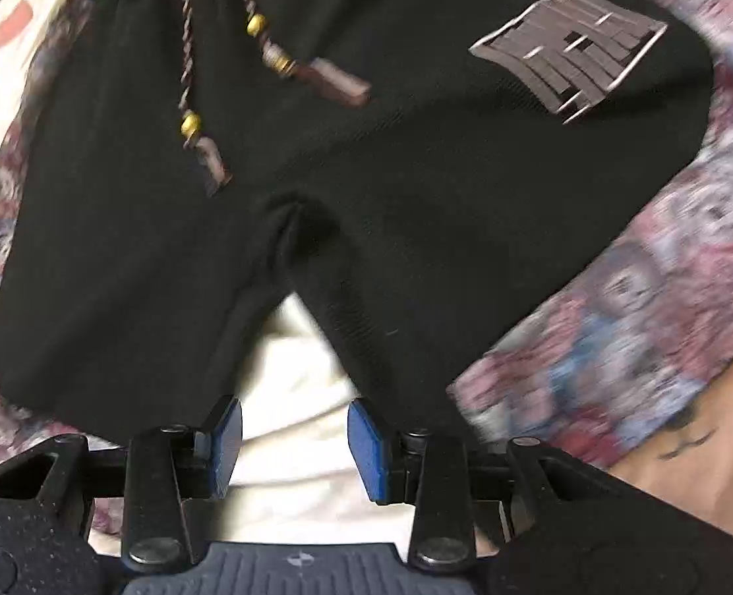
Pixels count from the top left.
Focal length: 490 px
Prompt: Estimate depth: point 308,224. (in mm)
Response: About 243mm

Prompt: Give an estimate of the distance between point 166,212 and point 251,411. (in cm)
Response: About 14.1cm

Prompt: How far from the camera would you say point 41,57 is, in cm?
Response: About 36.9cm

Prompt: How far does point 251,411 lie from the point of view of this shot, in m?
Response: About 0.239m

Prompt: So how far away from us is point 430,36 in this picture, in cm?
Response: About 26.5cm

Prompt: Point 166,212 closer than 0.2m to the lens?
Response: Nope

